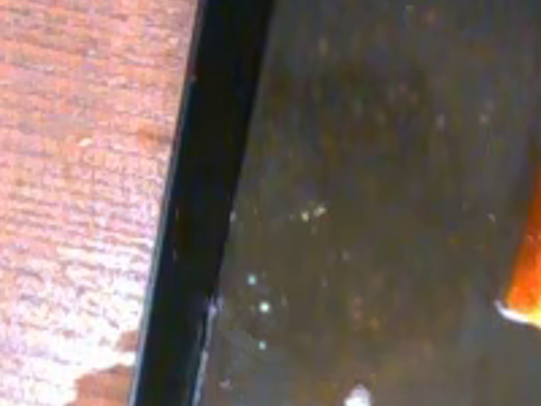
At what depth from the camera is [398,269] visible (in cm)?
20.2

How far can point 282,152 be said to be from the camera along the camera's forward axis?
202 millimetres

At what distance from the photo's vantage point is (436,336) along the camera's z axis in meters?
0.20

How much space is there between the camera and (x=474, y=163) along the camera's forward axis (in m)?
0.20

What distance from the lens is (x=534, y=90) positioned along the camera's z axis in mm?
195

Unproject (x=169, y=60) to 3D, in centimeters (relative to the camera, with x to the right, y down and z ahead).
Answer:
(-2.1, -3.1, 20.5)

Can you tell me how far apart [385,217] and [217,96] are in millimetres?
47

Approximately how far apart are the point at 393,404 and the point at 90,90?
0.327ft

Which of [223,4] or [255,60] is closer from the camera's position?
[223,4]

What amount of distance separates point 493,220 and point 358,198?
1.24 inches

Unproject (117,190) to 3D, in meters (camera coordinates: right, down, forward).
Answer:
(-0.034, -0.002, 0.209)

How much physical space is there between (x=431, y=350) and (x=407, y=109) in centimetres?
5.6

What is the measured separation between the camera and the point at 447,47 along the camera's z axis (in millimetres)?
196

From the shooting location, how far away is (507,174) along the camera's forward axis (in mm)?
198

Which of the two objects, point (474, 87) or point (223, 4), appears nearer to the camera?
point (223, 4)

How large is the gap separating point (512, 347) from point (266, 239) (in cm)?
6.3

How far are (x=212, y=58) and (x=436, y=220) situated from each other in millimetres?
63

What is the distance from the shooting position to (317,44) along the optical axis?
0.20 meters

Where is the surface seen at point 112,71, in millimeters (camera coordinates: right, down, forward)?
(-34, -28, 206)

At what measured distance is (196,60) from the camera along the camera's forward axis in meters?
0.17

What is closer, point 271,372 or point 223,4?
point 223,4
